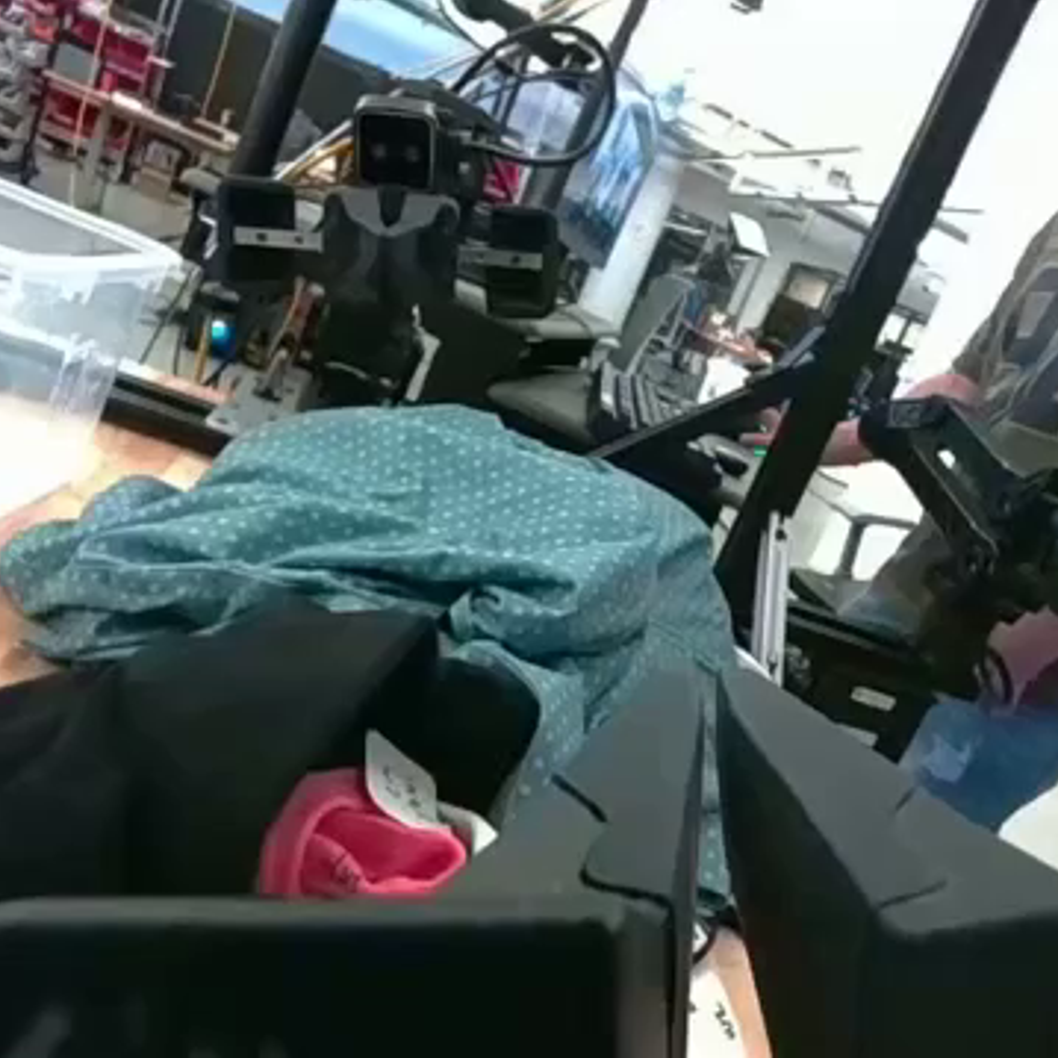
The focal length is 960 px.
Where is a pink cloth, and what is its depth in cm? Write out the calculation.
Pixel: (340, 850)
Edges: (266, 834), (452, 834)
Span in pixels = 452 - 266 = 186 px
Actual span ~ 5.4 cm
Depth = focal length * actual span / span in pixels = 960 * 5.4 / 186 = 27.9 cm
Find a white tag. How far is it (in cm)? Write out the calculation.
Pixel: (399, 779)
Edges: (365, 753), (442, 830)
Span in pixels = sqrt((442 - 365)**2 + (830 - 753)**2) = 109 px
Actual span ~ 3.4 cm
Depth = focal length * actual span / span in pixels = 960 * 3.4 / 109 = 29.9 cm
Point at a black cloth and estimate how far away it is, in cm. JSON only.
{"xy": [86, 747], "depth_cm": 28.3}
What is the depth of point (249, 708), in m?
0.30
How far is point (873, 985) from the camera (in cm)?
6.1
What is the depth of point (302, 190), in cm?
52.5
